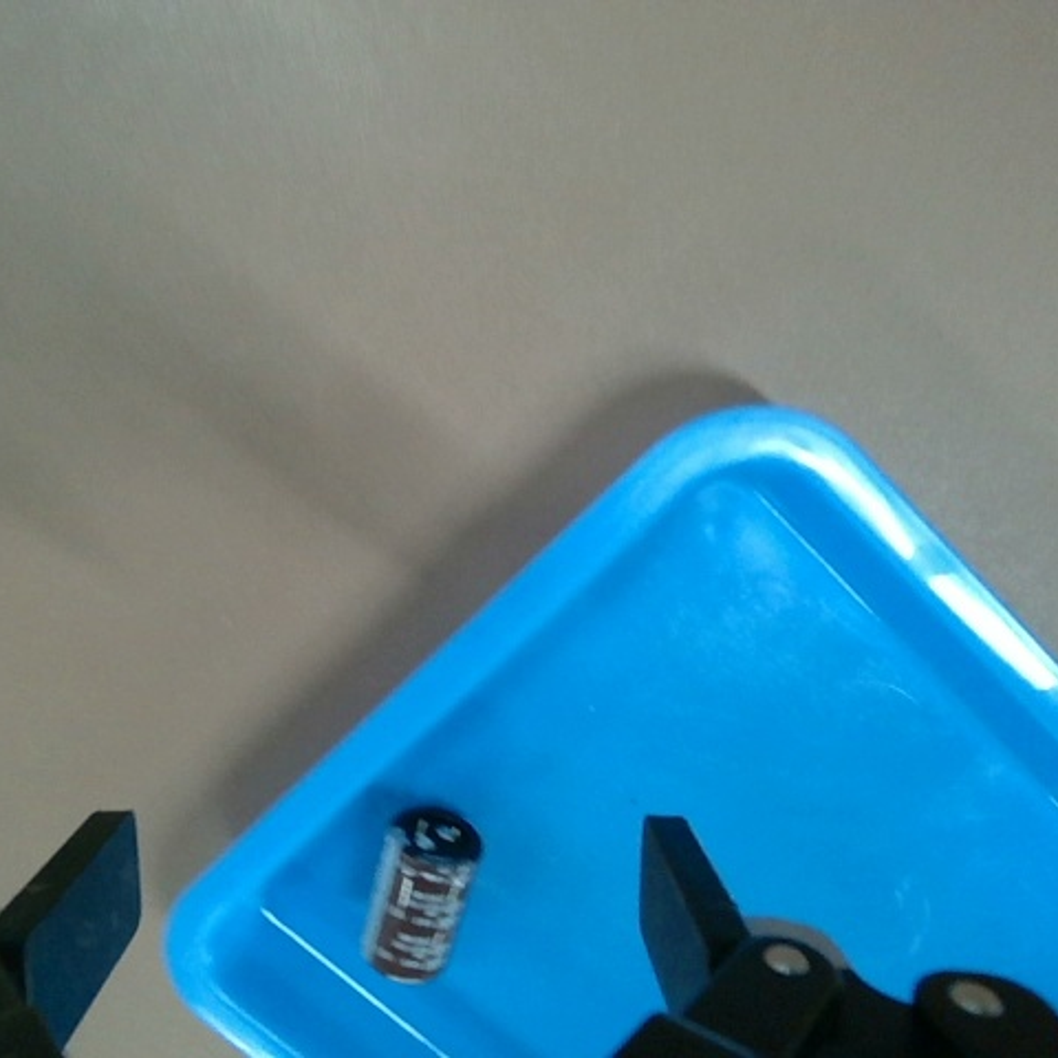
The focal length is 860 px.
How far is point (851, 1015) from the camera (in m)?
0.100
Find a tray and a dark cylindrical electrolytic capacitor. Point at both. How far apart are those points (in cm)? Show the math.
Tray: pixel (752, 651), depth ≈ 25.9 cm
Dark cylindrical electrolytic capacitor: pixel (428, 860), depth ≈ 25.3 cm
Difference in the image plane ≈ 11.6 cm
Depth difference = 25.9 - 25.3 = 0.6 cm
Straight-line distance = √(difference in the image plane² + depth difference²) = √(11.6² + 0.6²) = 11.6 cm
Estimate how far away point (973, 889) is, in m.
0.277
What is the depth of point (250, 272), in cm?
23.9
